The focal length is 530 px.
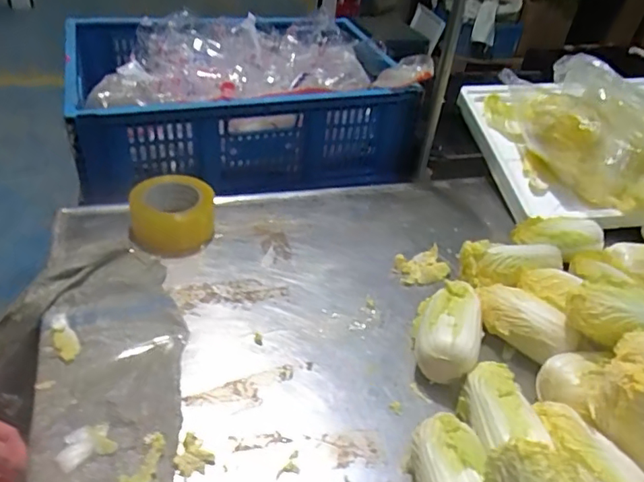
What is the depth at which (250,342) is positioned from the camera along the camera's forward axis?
25.46 inches

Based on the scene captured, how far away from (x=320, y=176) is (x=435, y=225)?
24.3cm

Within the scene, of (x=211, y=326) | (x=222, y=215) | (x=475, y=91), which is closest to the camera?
(x=211, y=326)

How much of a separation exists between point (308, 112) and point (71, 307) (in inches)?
18.78

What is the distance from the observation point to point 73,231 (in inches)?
29.82

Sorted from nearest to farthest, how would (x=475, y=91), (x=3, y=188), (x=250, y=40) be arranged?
(x=250, y=40), (x=475, y=91), (x=3, y=188)

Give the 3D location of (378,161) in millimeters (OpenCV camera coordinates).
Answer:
(107, -151, 1005)

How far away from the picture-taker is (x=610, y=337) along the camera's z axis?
22.88 inches

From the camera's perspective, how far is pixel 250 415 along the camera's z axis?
57.2 centimetres

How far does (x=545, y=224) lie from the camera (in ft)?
2.685

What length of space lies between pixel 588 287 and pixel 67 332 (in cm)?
60.1

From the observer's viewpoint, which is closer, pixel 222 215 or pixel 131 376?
pixel 131 376

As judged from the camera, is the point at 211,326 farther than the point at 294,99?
No

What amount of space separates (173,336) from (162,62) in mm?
508

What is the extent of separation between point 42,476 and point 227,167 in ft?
1.862

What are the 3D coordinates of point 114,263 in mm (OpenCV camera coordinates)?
(-278, 30, 707)

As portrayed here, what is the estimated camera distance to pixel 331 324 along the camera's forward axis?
687mm

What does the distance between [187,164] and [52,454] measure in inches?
20.23

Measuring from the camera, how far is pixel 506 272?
27.97 inches

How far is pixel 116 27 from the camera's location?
100.7cm

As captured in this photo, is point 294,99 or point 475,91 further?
point 475,91

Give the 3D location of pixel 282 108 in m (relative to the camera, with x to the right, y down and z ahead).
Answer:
(-0.065, -0.217, 0.862)

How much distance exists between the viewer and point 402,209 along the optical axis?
89.2cm
